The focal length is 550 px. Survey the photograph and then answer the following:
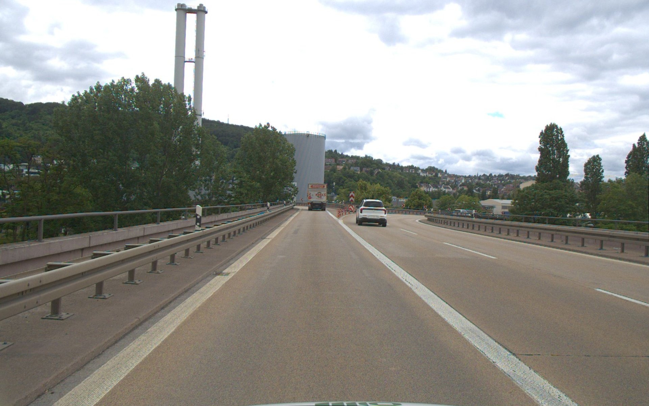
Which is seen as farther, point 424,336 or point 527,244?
point 527,244

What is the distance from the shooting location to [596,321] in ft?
24.0

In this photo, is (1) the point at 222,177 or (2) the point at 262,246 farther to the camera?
(1) the point at 222,177

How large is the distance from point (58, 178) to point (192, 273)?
253ft

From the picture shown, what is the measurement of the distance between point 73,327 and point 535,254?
48.8 feet

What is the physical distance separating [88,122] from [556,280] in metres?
72.4

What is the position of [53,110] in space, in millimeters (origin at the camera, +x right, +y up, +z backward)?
(-37291, 11442, -73544)

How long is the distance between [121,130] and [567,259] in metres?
71.0

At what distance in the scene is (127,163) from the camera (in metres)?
75.4

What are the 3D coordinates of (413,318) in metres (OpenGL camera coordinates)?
(1.14, -1.53, -7.41)

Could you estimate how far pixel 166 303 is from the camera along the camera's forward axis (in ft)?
25.2

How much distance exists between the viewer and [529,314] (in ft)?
25.3

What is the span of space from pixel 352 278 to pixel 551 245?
13.5 meters

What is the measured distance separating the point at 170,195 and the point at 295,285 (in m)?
68.2

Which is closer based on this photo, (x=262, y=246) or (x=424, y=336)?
(x=424, y=336)

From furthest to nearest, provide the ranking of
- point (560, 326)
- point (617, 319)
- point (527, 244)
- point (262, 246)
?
point (527, 244) → point (262, 246) → point (617, 319) → point (560, 326)

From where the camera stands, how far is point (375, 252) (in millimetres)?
16862

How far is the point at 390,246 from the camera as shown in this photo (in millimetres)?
19610

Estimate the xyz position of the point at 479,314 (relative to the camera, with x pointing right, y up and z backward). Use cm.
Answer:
(208, -152, -758)

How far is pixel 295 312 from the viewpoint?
7.52 meters

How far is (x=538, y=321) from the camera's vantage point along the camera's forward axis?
7272 millimetres

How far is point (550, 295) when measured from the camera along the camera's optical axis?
938 cm

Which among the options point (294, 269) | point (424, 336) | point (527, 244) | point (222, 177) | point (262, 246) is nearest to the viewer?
point (424, 336)
